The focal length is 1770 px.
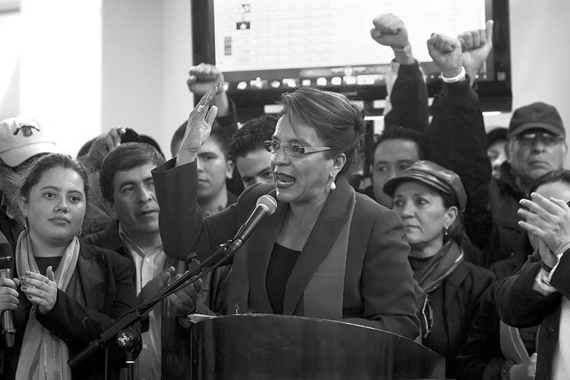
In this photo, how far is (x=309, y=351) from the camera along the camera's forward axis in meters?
3.61

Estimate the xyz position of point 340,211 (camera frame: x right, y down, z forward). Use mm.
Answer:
(146, 57, 4633)

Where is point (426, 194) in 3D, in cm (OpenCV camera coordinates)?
(50, 2, 631)

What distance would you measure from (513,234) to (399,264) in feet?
7.97

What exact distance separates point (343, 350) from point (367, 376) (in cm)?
8

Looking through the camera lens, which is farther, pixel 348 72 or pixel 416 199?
pixel 348 72

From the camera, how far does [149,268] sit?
6.00 metres

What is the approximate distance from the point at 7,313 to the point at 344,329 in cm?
152

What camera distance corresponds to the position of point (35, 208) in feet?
18.5

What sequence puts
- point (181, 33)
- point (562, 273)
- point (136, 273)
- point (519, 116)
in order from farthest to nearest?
point (181, 33) → point (519, 116) → point (136, 273) → point (562, 273)

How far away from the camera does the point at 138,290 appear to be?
595 cm

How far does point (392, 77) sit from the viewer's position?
737cm

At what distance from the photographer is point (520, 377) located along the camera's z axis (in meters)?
5.26

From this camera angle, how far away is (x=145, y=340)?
18.6 ft

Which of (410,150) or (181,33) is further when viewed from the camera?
(181,33)

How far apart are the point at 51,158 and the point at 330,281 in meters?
1.70

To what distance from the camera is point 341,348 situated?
363 cm

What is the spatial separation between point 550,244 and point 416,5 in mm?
3303

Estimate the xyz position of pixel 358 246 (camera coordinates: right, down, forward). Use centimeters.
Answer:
(19, 15, 452)

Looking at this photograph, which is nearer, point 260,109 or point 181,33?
point 260,109

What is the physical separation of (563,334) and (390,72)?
10.2 ft

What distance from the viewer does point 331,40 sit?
7734 mm

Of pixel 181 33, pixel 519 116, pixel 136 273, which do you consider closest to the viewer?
pixel 136 273
